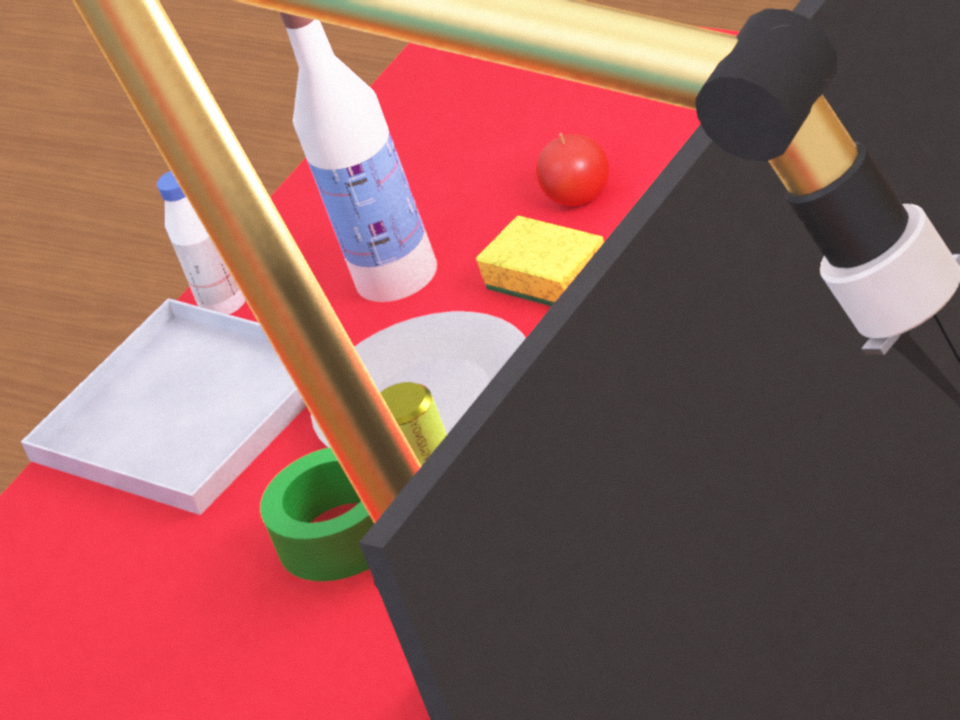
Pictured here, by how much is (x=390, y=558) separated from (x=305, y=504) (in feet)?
2.24

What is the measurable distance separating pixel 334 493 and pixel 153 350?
329 mm

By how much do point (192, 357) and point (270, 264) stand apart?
2.297 feet

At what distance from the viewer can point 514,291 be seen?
11.167 feet

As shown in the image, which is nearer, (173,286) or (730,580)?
(730,580)

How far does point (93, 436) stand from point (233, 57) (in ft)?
6.79

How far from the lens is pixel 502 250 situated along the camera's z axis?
3.40 m

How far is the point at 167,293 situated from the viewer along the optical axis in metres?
5.03

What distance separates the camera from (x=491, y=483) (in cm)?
263.7

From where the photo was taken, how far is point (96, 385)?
136.40 inches

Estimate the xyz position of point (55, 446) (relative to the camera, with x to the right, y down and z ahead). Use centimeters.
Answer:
(-37.5, 7.6, 342.3)

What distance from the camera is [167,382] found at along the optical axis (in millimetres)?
3450

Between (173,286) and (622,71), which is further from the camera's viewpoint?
(173,286)

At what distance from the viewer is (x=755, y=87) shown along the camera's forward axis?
7.903ft

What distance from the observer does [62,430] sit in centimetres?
343.8

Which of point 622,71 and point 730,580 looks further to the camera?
point 730,580

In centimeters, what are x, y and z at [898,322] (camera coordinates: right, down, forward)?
(26.9, -2.4, 249.1)
